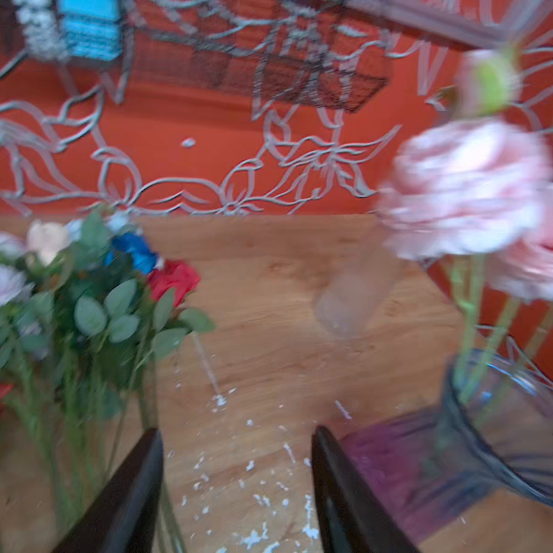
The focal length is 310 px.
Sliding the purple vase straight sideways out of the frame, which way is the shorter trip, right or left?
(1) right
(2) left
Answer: 1
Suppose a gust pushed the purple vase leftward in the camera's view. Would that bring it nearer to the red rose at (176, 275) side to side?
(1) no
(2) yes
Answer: 2
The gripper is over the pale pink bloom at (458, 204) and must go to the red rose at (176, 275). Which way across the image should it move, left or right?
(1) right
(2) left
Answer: 2
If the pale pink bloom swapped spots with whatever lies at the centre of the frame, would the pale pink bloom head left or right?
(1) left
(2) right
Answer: 1
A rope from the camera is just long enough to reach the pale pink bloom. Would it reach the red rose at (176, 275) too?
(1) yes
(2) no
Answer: 2
